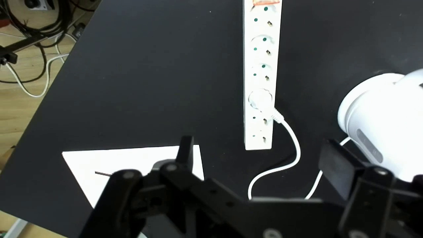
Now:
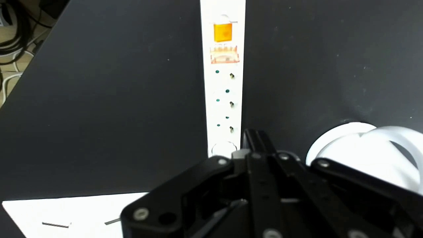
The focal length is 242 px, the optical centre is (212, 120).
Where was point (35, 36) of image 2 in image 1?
[74, 19]
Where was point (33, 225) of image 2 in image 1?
[87, 174]
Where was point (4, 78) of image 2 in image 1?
[48, 60]
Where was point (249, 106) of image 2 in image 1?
[283, 58]
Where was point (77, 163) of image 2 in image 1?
[126, 115]
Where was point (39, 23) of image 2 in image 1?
[78, 6]
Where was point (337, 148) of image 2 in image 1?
[370, 97]
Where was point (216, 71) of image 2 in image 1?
[255, 19]
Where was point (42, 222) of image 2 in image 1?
[95, 172]
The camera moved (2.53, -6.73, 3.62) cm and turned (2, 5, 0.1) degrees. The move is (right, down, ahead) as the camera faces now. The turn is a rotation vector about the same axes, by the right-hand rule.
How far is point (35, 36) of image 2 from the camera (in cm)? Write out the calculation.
In image 1: (74, 19)
Lens distortion: small
Without the rotation = (74, 19) rotated by (-2, -5, -0.1) degrees = (47, 24)
Parallax in x = 47 - 35 = 12 px
Pixels from centre = 47 - 212 = -165 px
Depth = (focal length · move right - pixels from centre · move ahead) / parallax = (242 · 2.53 - (-165) · 3.62) / 12 = (612.26 - (-597.3)) / 12 = 1209.56 / 12 = 100.8 cm
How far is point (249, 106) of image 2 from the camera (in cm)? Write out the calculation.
In image 1: (283, 58)
Lens distortion: small
Without the rotation = (283, 58) rotated by (-2, -5, -0.1) degrees = (260, 68)
Parallax in y = 68 - 106 = -38 px
Pixels from centre = 68 - 120 = -52 px
Depth = (focal length · move down - pixels from centre · move ahead) / parallax = (242 · (-6.73) - (-52) · 3.62) / (-38) = (-1628.66 - (-188.24)) / (-38) = -1440.42 / (-38) = 37.9 cm
